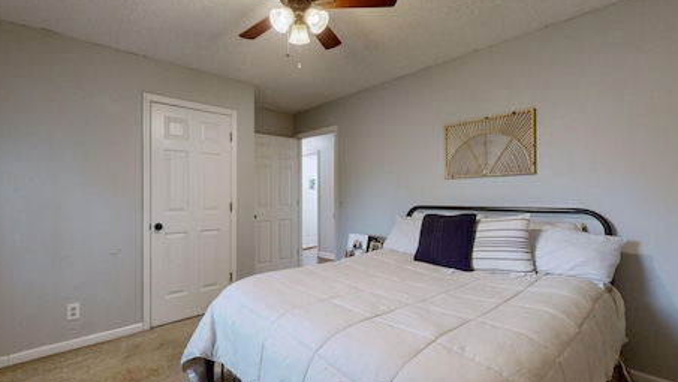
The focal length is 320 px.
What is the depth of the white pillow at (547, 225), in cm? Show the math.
Edges: (528, 230), (587, 230)
Physical span ≈ 39.6 cm
Span in pixels = 587 - 528 = 59 px
Distance from the camera = focal length × physical span / span in pixels = 320 × 39.6 / 59 = 214.8 cm
